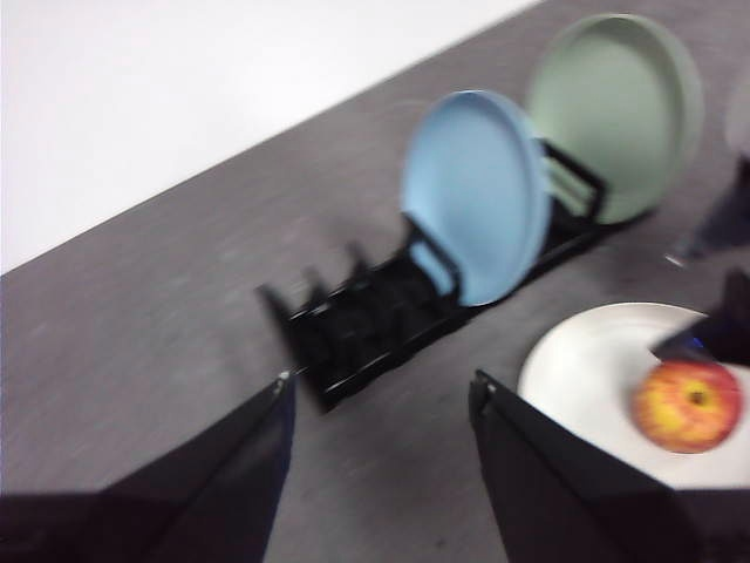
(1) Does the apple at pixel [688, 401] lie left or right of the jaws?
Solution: Measured against the claw, the apple at pixel [688, 401] lies right.
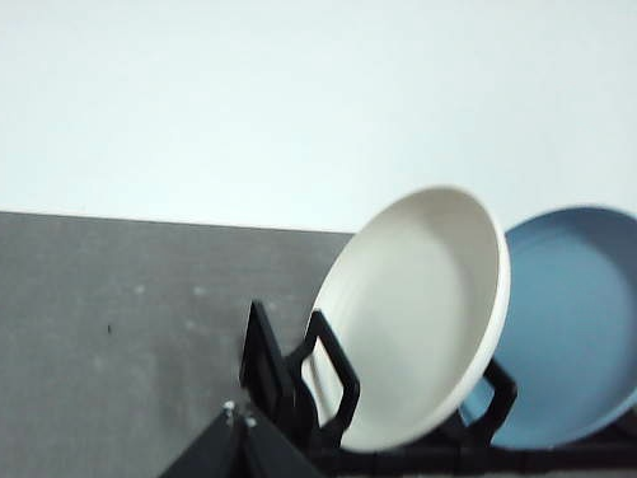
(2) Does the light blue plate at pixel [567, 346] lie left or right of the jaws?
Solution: Measured against the claw, the light blue plate at pixel [567, 346] lies right.
